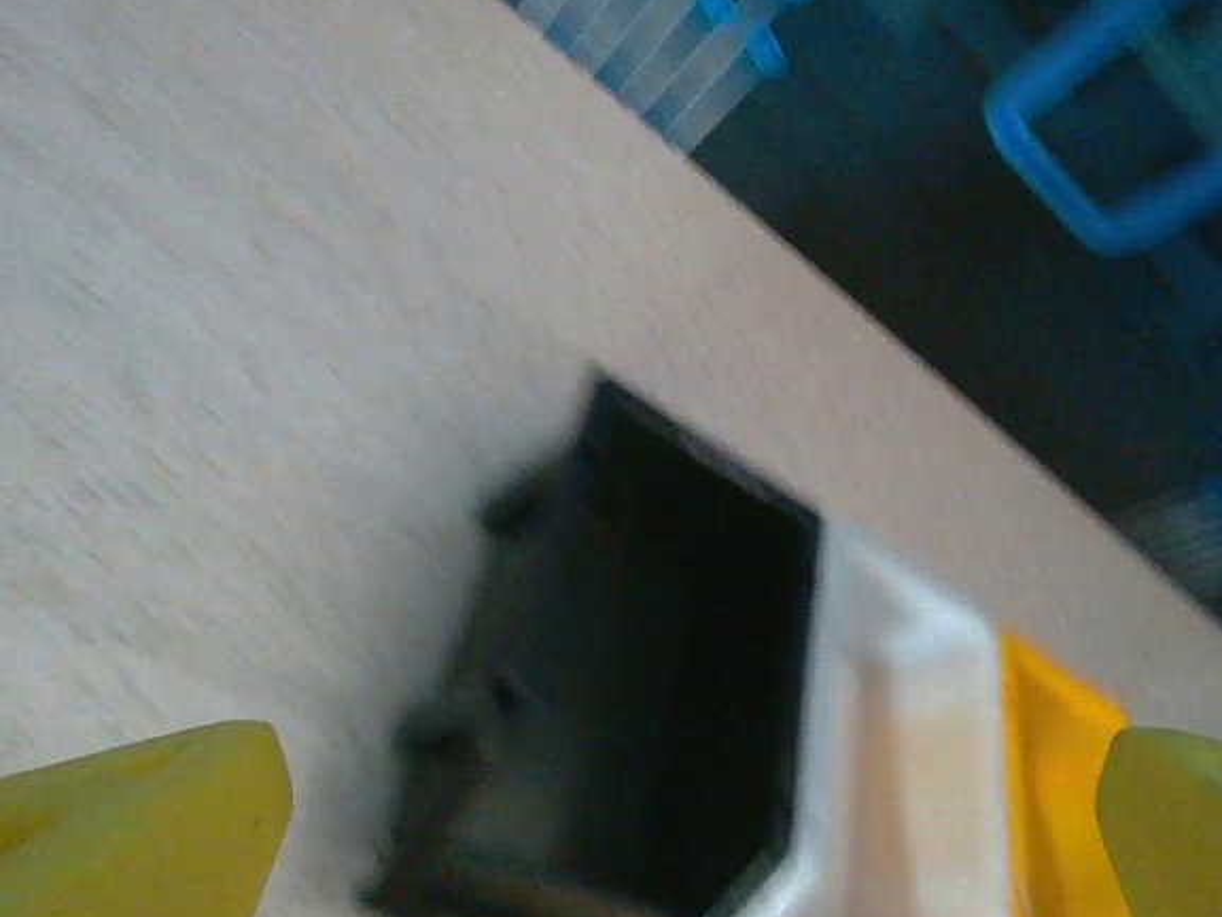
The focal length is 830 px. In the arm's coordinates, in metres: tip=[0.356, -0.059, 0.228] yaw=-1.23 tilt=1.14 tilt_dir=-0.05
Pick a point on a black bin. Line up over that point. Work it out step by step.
Black bin: at (639, 678)
Where the gripper would land: (222, 863)
Offset right in the image ≈ 0.142 m
Offset up in the image ≈ 0.080 m
Image right, in the arm's axes = (cos(yaw), sin(yaw)) = (cos(-1.23), sin(-1.23)) = (0.334, -0.942)
Image up, in the arm's axes = (-sin(yaw), cos(yaw)) = (0.942, 0.334)
Move = offset right × image right + offset up × image up = 0.142 × (0.334, -0.942) + 0.080 × (0.942, 0.334) = (0.123, -0.107) m
New position = tip + move = (0.356, -0.059) + (0.123, -0.107) = (0.479, -0.166) m
Distance to move = √(0.123² + (-0.107)²) = 0.163 m
Lined up already (within 0.02 m)? 0.163 ≥ 0.02, so no
